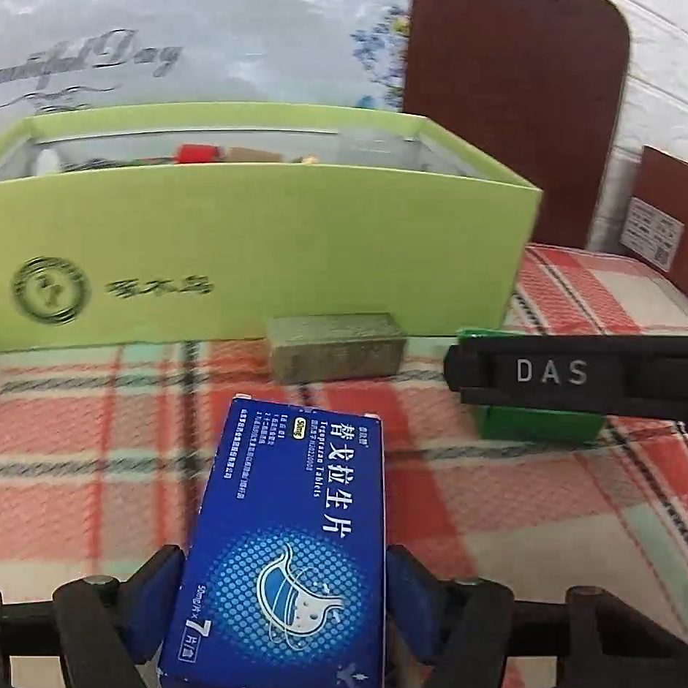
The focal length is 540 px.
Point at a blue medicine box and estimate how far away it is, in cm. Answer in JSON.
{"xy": [292, 515], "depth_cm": 14.7}
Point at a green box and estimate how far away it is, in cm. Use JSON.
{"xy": [533, 424], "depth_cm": 21.8}
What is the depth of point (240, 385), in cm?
23.2
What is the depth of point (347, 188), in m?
0.210
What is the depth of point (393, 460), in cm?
20.8
